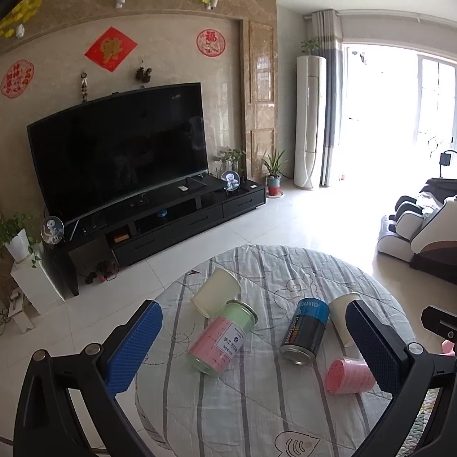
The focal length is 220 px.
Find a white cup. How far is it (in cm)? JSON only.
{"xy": [222, 287], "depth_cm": 42.9}
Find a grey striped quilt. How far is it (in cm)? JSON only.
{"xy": [270, 412], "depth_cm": 26.7}
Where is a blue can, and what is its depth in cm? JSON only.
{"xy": [300, 346], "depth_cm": 31.5}
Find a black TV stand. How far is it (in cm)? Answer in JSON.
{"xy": [144, 227], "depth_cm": 162.4}
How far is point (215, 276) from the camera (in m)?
0.438
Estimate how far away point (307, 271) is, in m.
0.540
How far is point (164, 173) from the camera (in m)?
1.727
